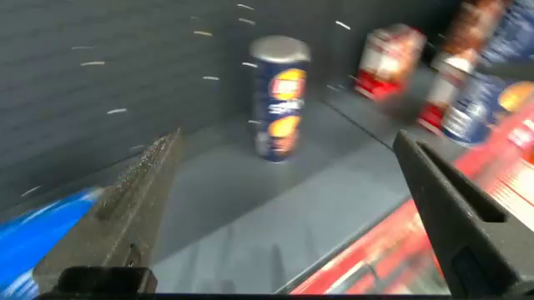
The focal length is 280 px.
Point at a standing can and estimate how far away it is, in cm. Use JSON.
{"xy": [280, 100], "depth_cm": 41.3}
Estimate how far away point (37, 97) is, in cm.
32.6
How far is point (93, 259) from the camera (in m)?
0.07
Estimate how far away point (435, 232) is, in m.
0.10
